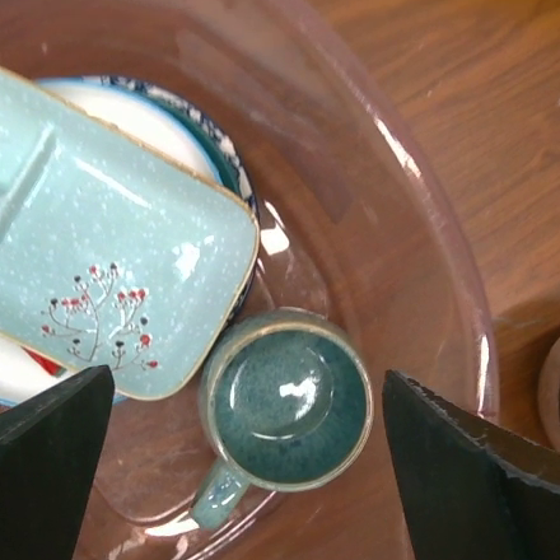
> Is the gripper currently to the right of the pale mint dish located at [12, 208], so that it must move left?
Yes
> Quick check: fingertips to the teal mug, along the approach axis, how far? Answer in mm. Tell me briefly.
101 mm in the pointing direction.
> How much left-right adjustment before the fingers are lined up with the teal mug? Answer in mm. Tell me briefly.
Around 18 mm right.
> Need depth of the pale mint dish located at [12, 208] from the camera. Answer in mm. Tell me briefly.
Roughly 292 mm from the viewpoint.
